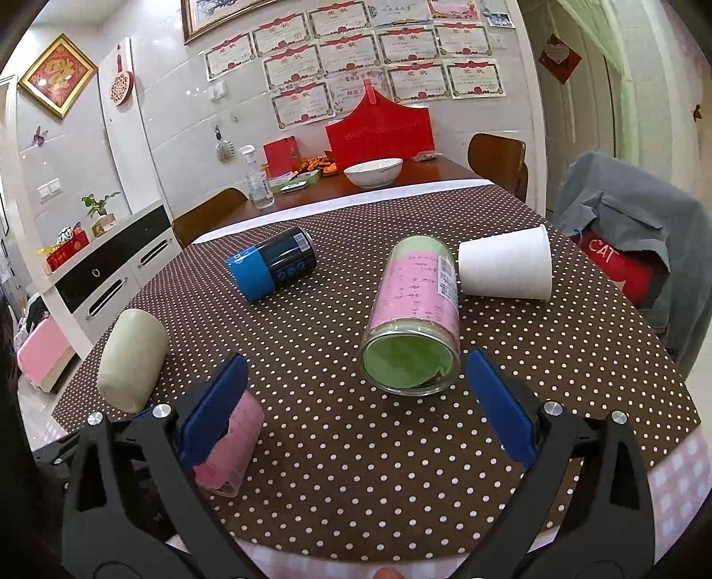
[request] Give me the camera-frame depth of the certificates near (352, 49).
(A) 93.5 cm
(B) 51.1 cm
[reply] A
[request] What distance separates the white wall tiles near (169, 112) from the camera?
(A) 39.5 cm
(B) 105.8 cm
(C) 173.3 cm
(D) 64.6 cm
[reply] B
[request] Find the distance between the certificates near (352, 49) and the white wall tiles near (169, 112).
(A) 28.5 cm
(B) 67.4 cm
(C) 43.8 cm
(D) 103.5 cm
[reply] D
